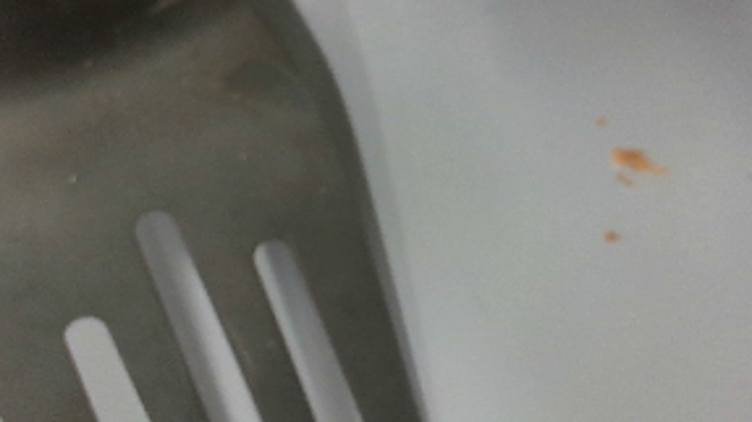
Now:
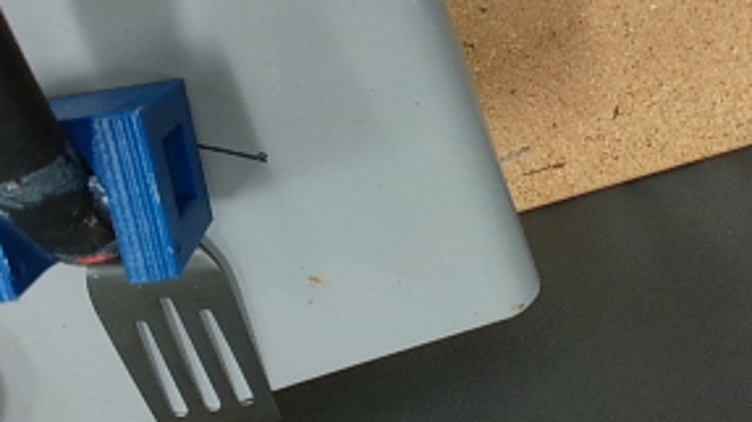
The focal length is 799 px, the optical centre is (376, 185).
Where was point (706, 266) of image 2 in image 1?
out of view
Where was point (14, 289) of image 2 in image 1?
out of view
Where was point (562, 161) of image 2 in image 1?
out of view
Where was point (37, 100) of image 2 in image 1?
out of view
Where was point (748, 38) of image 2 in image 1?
out of view
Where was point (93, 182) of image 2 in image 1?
out of view
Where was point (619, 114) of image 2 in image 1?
out of view
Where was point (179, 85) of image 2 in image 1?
out of view
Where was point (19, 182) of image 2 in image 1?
out of view
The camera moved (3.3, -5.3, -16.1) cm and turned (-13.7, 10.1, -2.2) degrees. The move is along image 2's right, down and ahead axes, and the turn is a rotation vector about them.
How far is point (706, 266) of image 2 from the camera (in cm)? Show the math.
Same point in image 1: out of view, so can't triangulate
Depth by eye ≈ 46.4 cm
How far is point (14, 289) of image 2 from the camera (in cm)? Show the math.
Same point in image 1: out of view, so can't triangulate
Depth by eye ≈ 18.5 cm
